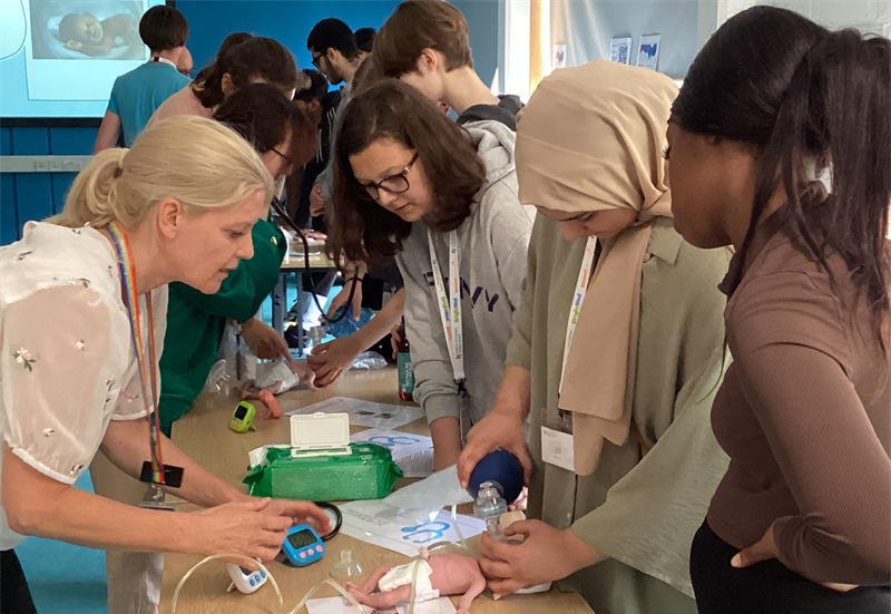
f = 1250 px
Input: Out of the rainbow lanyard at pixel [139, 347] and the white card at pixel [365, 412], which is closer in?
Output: The rainbow lanyard
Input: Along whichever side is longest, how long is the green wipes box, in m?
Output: 0.23 m
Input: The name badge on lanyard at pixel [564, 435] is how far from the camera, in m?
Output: 1.78 m
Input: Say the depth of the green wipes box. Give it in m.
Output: 1.96 m
